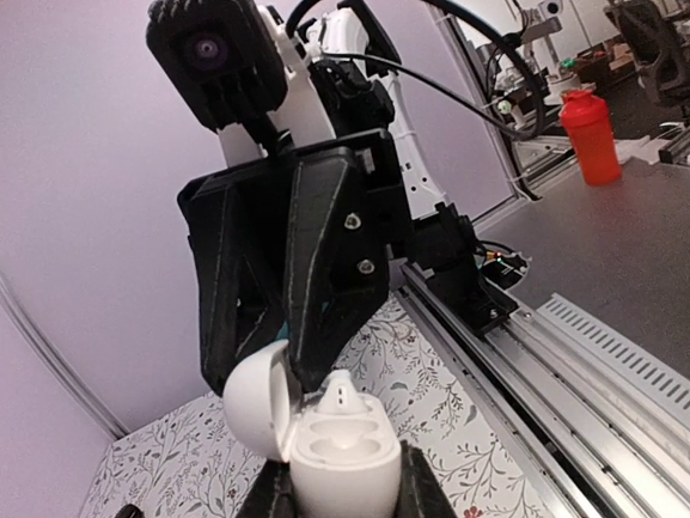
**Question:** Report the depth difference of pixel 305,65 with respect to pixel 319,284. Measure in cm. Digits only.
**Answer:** 2.4

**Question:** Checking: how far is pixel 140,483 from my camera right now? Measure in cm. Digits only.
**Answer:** 55.9

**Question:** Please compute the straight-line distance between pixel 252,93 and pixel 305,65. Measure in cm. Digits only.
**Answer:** 3.2

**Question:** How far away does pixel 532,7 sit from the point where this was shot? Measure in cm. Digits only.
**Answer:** 63.6

